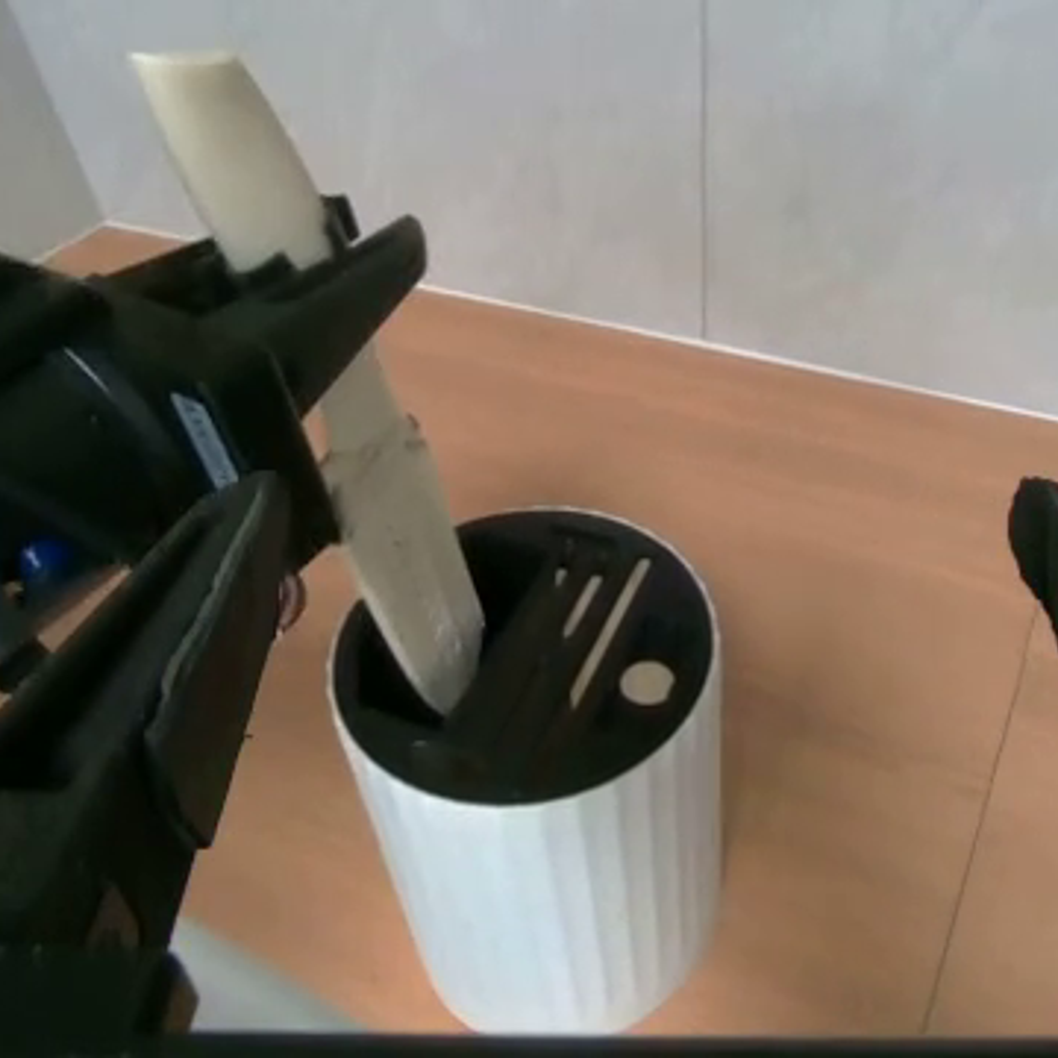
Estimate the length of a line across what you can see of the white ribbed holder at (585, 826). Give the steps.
True size ≈ 13.6 cm
Endpoints: (391, 874), (719, 794)
Size in the image = √((719 - 391)² + (874 - 794)²) = 338 px
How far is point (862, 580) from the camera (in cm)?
61.7
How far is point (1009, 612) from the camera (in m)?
0.589
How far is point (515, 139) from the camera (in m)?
0.776
